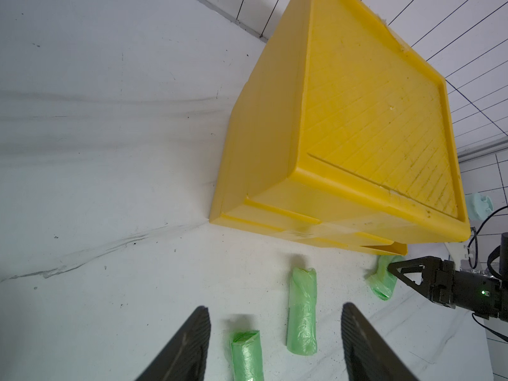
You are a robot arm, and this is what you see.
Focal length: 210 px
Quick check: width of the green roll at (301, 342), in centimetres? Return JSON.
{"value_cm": 3.9}

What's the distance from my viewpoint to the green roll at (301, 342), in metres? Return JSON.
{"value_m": 0.301}

